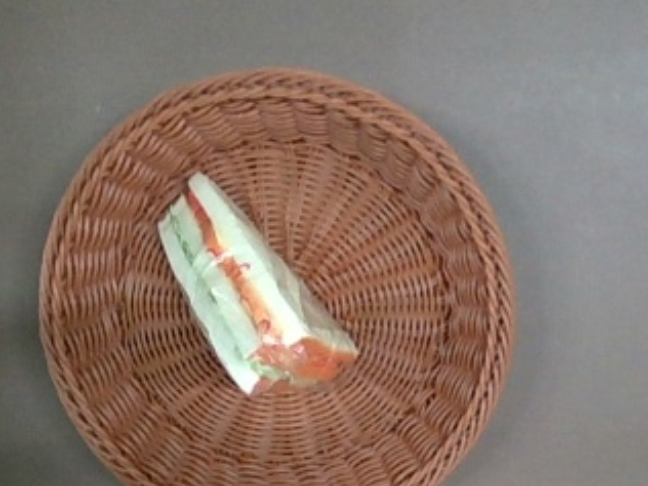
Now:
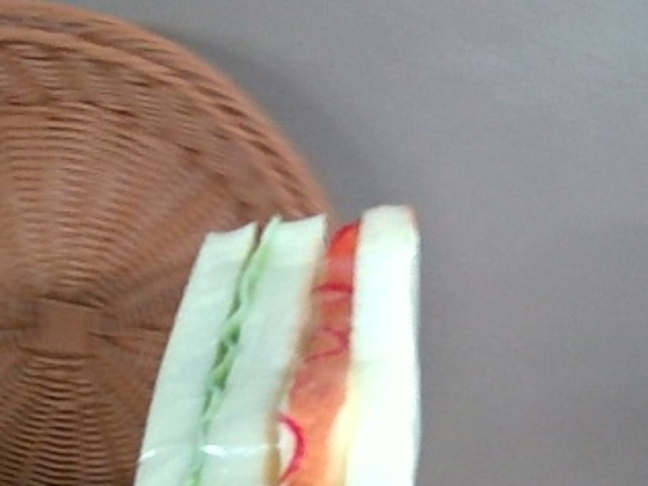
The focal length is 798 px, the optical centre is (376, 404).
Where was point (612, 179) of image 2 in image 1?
out of view
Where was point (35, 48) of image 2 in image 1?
[312, 106]
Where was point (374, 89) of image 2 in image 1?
[536, 160]
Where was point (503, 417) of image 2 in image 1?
[598, 422]
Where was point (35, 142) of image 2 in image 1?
[285, 171]
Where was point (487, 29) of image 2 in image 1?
[626, 127]
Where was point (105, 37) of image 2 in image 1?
[367, 105]
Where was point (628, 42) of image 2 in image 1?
out of view
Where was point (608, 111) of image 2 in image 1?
out of view
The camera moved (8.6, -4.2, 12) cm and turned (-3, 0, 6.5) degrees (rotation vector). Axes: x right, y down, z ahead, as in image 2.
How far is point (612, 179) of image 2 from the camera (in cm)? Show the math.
Match in image 1: out of view, so can't triangulate
Estimated depth ≈ 40.9 cm
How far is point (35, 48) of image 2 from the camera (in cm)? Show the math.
Match in image 1: (312, 106)
Lens distortion: small
Corrected for the turn = (312, 106) rotated by (3, 0, -6.5) degrees = (274, 67)
Disparity in x = 274 - 35 = 239 px
Pixels from centre = 274 - 376 = -102 px
Depth = (focal length × move right - pixels from centre × move ahead) / disparity = (798 × 8.6 - (-102) × 12) / 239 = (6862.8 - (-1224)) / 239 = 8086.8 / 239 = 33.8 cm
